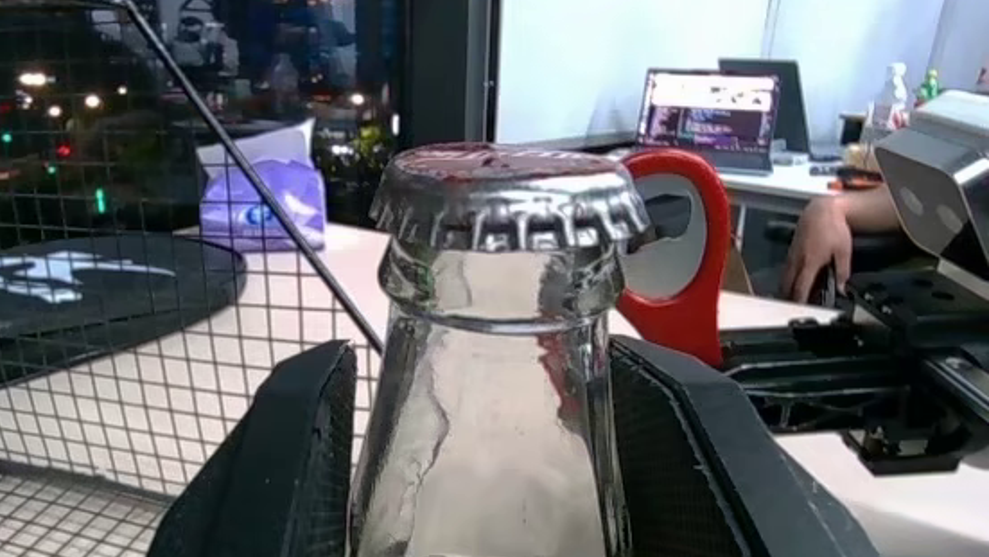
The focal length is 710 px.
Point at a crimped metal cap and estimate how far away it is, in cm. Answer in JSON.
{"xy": [456, 194], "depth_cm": 7.9}
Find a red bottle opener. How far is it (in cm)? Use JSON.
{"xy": [679, 320], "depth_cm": 20.5}
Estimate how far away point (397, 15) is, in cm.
104.8
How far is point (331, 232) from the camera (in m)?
0.747
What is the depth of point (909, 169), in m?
0.198
